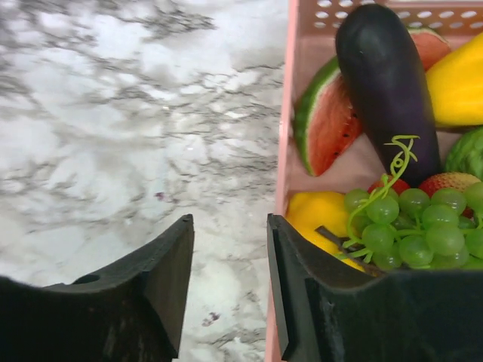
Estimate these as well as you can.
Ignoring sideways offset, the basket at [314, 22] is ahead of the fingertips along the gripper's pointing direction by 17.8 centimeters.
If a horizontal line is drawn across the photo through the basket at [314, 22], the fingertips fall below it.
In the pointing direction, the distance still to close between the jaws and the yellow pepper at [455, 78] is 10.6 centimeters.
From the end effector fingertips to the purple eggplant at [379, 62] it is 13.5 centimeters.
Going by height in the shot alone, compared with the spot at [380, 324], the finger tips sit higher.
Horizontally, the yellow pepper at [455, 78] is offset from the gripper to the right.
